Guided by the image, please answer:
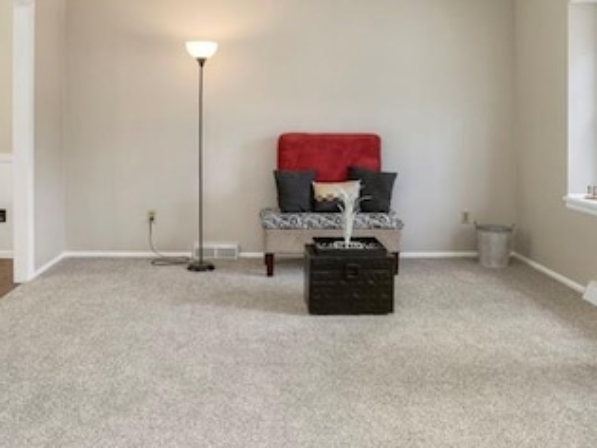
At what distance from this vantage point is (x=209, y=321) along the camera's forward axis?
349cm

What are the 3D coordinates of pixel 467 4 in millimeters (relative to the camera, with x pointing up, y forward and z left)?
(1949, 4956, -1496)

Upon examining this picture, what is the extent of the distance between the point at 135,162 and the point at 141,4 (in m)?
1.39

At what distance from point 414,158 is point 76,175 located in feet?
9.85

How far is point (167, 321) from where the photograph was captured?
3.48 meters

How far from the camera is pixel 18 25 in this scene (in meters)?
4.12

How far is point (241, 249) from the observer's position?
5.19 meters

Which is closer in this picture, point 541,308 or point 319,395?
point 319,395

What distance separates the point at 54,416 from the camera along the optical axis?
7.68 ft

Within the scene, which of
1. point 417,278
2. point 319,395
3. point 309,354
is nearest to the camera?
point 319,395

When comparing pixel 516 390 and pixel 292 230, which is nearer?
pixel 516 390

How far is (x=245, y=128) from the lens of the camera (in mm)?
5024

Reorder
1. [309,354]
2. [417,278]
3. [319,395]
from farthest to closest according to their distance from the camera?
1. [417,278]
2. [309,354]
3. [319,395]

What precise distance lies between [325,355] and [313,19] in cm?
312

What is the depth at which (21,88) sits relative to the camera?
419cm

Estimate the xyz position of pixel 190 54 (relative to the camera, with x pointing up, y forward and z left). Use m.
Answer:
(1.45, 4.76, 0.93)

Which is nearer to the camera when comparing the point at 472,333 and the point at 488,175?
the point at 472,333

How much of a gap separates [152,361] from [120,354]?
0.68ft

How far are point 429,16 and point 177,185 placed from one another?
2.69 meters

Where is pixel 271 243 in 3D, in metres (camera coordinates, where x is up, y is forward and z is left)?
(-0.14, 4.44, 0.21)

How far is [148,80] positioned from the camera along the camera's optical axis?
16.2ft

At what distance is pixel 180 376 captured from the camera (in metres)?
2.73

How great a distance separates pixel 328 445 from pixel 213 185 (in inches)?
128
